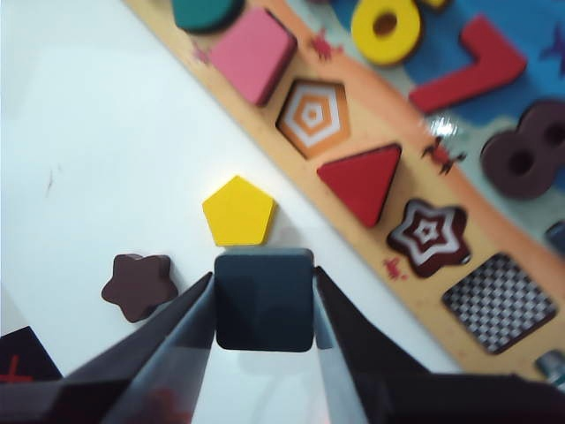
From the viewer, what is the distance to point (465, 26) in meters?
0.155

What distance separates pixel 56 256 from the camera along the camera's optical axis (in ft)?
0.700

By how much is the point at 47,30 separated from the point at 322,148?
162 mm

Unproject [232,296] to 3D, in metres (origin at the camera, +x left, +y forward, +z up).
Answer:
(0.016, 0.115, -0.024)

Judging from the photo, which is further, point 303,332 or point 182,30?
point 182,30

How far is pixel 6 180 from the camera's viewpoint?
220 millimetres

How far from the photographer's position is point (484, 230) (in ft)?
0.546

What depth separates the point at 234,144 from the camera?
20.0 cm

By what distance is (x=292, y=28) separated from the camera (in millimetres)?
179

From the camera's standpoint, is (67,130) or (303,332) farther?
(67,130)

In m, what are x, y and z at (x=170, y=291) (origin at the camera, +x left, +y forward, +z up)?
(0.056, 0.194, -0.039)

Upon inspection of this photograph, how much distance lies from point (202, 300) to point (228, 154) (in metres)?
0.113

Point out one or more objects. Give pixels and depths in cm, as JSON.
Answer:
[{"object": "yellow pentagon", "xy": [239, 213], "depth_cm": 18.9}, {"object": "cube", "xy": [263, 299], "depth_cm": 11.4}, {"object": "star cut-out", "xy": [430, 235], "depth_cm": 17.7}, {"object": "table", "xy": [98, 150], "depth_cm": 21.1}, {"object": "board", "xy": [291, 162], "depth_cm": 19.0}]

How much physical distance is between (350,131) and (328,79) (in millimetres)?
24

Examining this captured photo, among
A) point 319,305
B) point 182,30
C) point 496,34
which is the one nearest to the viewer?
point 319,305

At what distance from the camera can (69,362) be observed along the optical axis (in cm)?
20.9

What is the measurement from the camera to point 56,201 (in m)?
0.214

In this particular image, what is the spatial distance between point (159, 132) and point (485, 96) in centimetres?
15.2
